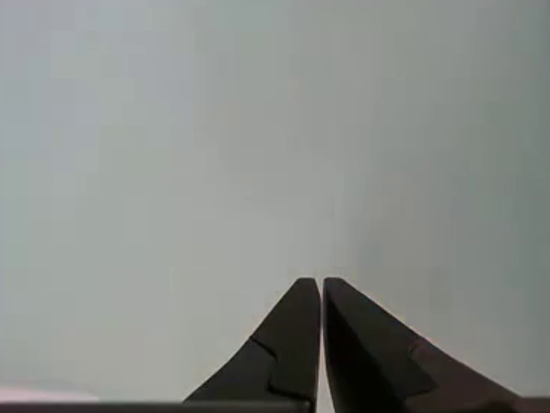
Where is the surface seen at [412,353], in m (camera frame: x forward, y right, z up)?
(0.070, 0.020, -0.022)

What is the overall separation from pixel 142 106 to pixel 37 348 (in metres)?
0.139

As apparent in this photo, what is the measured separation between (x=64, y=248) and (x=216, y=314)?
8.8 cm

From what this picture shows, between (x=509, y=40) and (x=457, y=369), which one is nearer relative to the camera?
(x=457, y=369)

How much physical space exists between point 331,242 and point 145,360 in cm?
11.4

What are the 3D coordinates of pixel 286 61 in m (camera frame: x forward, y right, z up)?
(0.276, 0.007, 0.082)

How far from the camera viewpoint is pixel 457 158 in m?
0.265

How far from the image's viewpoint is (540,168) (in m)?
0.264

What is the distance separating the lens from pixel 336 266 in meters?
0.253

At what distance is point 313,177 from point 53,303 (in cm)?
15.1

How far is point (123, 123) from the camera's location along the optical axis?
0.268 metres

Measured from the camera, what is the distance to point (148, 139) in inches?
10.48

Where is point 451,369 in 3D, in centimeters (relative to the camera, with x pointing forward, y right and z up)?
(6.6, 2.5, -2.3)

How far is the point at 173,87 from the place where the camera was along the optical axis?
27.2 centimetres

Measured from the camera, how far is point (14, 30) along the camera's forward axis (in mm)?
278

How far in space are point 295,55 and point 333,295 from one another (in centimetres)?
21.0

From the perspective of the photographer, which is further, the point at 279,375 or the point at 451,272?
the point at 451,272

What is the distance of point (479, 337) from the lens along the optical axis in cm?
24.6

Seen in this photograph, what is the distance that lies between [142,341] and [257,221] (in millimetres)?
86

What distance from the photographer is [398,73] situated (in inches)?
10.83
